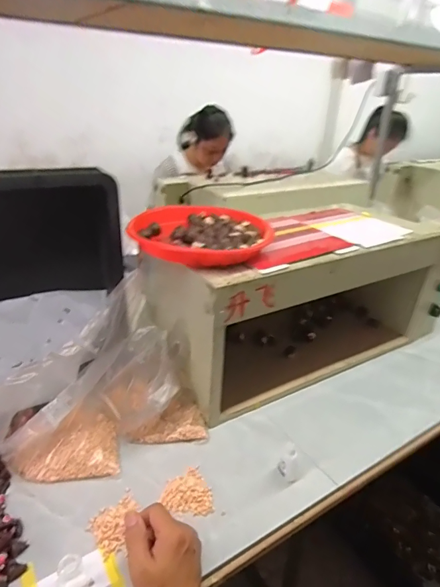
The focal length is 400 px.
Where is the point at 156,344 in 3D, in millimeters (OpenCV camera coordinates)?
(-109, 88, 687)

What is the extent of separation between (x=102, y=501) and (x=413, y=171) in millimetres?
1658

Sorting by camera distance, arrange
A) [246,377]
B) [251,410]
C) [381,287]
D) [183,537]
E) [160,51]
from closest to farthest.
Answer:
[183,537], [251,410], [246,377], [381,287], [160,51]

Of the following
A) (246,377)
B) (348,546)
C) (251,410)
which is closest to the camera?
(251,410)

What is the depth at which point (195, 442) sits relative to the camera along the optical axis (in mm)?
684

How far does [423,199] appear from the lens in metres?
1.660

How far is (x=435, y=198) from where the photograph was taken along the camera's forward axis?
1.637 meters

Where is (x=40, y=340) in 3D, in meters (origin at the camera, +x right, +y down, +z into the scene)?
(-0.348, 0.090, 0.776)

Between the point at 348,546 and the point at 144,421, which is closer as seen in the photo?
the point at 144,421

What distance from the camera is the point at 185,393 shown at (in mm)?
731

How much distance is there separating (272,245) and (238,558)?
0.484 metres

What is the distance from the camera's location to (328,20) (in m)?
0.730

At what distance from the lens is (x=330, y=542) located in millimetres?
1232

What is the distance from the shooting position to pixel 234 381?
815mm

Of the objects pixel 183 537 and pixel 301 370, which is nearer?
pixel 183 537

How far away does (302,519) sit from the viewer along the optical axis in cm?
57.6

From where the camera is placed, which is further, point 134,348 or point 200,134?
point 200,134

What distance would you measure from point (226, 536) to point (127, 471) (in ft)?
0.600

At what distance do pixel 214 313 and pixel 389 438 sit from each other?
39.2 cm

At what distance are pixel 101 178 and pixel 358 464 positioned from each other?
639 millimetres

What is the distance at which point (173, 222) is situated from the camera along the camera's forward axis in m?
0.782

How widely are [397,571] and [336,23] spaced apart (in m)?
1.436

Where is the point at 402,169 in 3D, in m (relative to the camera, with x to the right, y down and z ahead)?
(0.761, -0.515, 1.673)
